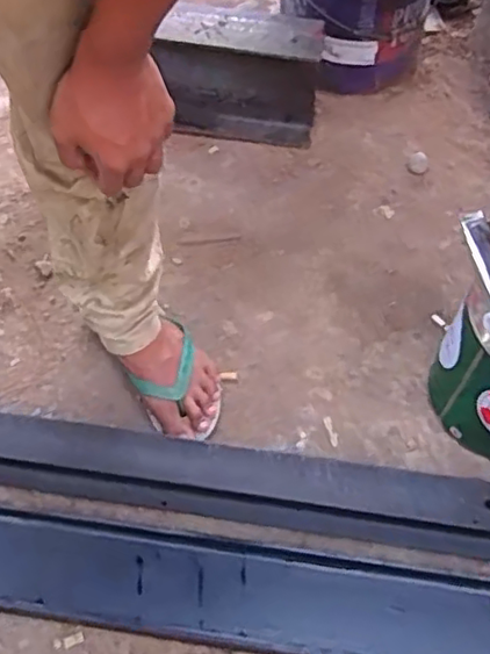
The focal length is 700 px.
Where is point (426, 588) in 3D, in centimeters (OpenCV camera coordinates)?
(19.6, 27.6, 80.3)

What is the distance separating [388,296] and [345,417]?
208 mm

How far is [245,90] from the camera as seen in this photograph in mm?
1193

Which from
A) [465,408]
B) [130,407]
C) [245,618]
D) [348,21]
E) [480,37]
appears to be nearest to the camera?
[245,618]

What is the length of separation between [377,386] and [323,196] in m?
0.346

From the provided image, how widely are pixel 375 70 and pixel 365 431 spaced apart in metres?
0.630

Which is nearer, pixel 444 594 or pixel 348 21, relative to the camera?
pixel 444 594

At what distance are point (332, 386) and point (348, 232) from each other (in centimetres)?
27.1

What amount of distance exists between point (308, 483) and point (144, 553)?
0.199 meters

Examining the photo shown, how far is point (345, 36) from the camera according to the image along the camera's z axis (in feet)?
3.662

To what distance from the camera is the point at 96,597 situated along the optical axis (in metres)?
0.800

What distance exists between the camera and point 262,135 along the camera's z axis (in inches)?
47.82

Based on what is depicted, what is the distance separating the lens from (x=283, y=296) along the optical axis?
1.048 m

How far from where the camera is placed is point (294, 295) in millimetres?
1049

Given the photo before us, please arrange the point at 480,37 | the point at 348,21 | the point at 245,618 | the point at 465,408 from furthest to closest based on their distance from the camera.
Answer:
the point at 480,37
the point at 348,21
the point at 465,408
the point at 245,618

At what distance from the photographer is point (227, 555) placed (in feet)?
2.671

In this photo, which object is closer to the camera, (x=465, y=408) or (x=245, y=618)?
(x=245, y=618)

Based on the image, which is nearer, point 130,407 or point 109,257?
point 109,257

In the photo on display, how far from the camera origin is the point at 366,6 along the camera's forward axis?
1067 mm

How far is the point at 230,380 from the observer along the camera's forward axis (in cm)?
97.7

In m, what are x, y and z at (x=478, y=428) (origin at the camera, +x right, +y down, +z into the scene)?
(0.297, 0.124, 0.911)

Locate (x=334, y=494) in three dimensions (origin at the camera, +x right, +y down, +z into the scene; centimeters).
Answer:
(9.7, 17.4, 78.2)

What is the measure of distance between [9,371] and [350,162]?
641 millimetres
